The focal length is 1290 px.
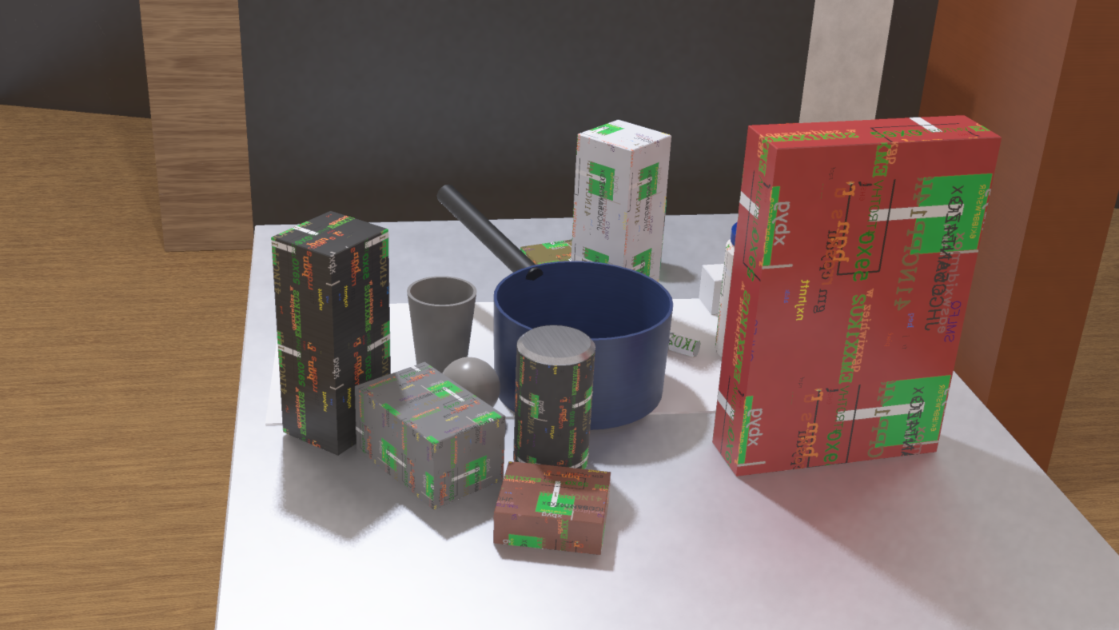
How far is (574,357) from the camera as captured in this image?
106.3 cm

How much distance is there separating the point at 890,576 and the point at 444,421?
37.9 cm

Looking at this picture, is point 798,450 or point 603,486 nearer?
point 603,486

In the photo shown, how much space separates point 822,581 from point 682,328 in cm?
42.8

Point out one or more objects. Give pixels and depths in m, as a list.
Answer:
- box (552, 508): 1.027 m

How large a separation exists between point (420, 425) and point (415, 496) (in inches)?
2.59

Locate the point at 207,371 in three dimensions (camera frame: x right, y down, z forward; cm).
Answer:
(-77.5, 12.4, 284.3)

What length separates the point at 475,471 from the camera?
3.563ft

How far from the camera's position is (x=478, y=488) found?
3.597ft

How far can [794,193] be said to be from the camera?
1.020 meters

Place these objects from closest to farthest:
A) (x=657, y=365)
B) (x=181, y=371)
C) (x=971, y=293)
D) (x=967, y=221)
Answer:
1. (x=967, y=221)
2. (x=657, y=365)
3. (x=971, y=293)
4. (x=181, y=371)

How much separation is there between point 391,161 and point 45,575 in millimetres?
1044

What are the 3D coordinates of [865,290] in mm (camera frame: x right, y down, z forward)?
(256, -20, 1081)

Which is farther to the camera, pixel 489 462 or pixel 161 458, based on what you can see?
pixel 161 458

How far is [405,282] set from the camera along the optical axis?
145.8 centimetres

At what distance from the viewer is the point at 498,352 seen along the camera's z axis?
1212mm

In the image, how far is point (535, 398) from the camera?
42.42 inches

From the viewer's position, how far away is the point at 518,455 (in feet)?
3.664
